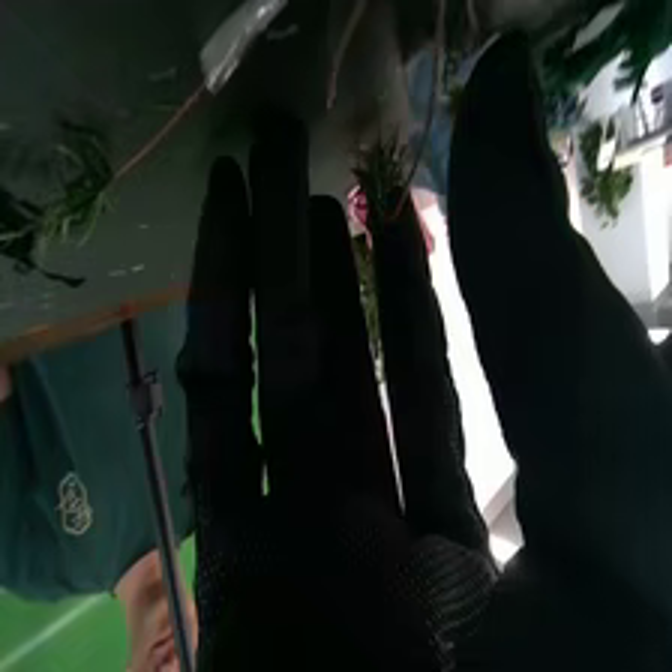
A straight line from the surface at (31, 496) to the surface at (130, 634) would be 25.4 centimeters long.
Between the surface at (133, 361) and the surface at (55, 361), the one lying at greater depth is the surface at (55, 361).
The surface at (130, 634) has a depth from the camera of 73.8 centimeters.
